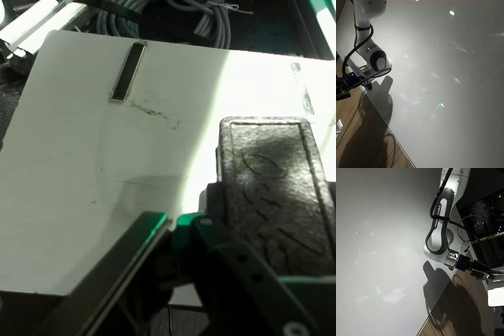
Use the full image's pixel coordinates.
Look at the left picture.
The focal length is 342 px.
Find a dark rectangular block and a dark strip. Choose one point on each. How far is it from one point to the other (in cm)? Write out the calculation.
Dark rectangular block: pixel (268, 154), depth ≈ 15.9 cm
Dark strip: pixel (129, 72), depth ≈ 26.7 cm
Gap in the image plane ≈ 11.4 cm
Depth gap = 26.7 − 15.9 = 10.8 cm
Total distance = √(gap in the image plane² + depth gap²) = √(11.4² + 10.8²) = 15.7 cm
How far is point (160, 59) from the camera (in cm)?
27.9
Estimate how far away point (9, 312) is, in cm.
102.6
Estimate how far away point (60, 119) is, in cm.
24.3
